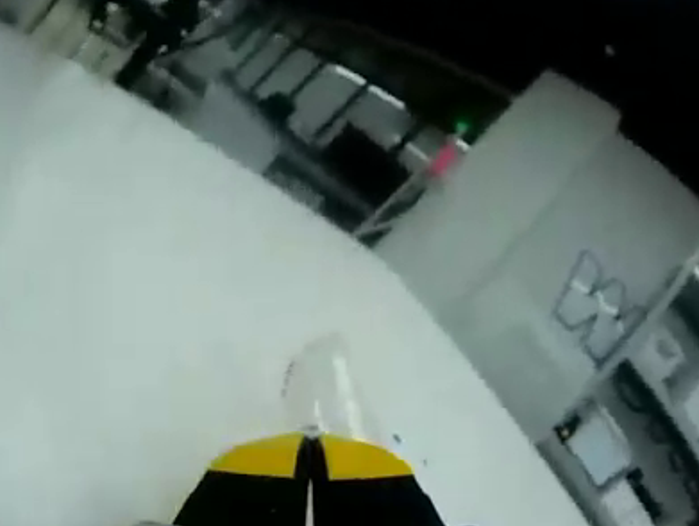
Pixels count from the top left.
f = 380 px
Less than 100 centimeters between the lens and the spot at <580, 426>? no
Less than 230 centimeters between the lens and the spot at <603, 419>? yes
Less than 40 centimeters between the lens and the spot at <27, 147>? yes
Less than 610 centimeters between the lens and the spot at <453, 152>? yes
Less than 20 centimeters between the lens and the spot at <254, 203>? no
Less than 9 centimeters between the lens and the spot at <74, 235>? no
